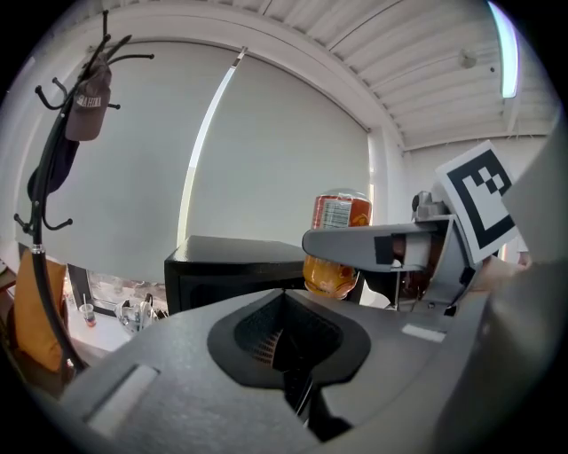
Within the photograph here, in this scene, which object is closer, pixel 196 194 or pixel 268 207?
pixel 196 194

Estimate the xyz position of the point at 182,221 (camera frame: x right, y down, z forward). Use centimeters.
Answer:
(-51.2, -2.0, 58.3)

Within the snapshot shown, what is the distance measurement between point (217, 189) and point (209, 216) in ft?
0.50

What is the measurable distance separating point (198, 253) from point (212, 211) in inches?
20.27

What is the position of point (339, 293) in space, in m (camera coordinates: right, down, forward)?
(0.056, 0.069, 0.121)

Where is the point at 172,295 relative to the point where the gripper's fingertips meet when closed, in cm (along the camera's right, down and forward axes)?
(-16.2, 4.5, 3.2)

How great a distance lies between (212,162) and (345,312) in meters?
0.81

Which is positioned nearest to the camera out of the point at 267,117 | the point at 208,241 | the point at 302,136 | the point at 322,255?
the point at 322,255

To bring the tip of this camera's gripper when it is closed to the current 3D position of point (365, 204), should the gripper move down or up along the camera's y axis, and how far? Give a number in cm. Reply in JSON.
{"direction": "up", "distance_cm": 7.4}

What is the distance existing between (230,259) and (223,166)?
0.65m

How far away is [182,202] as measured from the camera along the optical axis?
22.79 inches

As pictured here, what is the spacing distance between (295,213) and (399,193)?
1733 mm

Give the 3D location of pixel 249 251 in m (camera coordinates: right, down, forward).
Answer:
(-0.077, 0.060, 0.297)

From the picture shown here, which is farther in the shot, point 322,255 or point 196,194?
point 196,194

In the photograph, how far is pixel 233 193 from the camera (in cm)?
70.9

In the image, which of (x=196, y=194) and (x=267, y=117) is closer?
(x=196, y=194)

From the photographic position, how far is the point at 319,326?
0.217 feet

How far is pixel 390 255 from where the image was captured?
78mm

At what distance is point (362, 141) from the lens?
137.7 centimetres

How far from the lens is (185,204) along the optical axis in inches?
23.14

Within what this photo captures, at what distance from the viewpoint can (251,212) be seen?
0.76 meters

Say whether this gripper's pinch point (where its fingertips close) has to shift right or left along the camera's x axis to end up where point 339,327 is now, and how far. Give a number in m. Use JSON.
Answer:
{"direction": "right", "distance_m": 0.020}

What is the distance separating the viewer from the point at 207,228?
64.9cm

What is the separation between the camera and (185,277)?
15.2cm

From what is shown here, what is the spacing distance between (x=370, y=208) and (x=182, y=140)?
2.870 ft

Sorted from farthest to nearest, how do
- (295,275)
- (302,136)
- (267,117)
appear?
(302,136) > (267,117) > (295,275)

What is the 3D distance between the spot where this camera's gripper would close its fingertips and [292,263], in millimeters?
137
